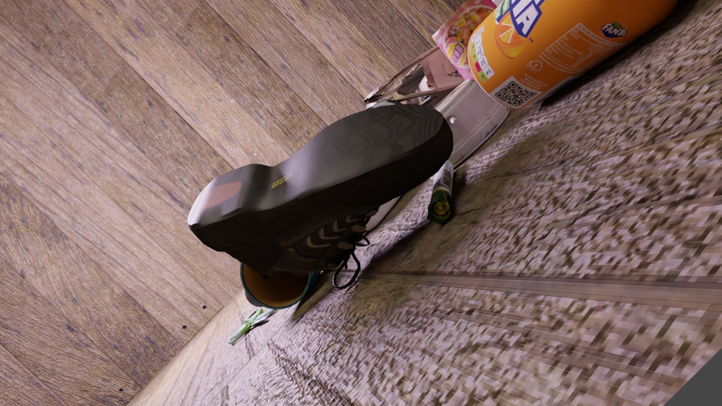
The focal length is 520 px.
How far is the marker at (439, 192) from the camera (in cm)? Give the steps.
Edge pixels: (446, 160), (440, 224)
Physical size across the line of sight ≈ 5.1 cm
Apparent size = √((446 − 440)² + (224 − 160)²) = 64 px
Depth = focal length × physical size ÷ apparent size = 520 × 5.1 ÷ 64 = 41.4 cm
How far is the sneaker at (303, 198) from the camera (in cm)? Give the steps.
Edge pixels: (203, 244), (450, 128)
Physical size across the line of sight ≈ 24.0 cm
Apparent size = √((450 − 203)² + (244 − 128)²) = 273 px
Depth = focal length × physical size ÷ apparent size = 520 × 24.0 ÷ 273 = 45.7 cm
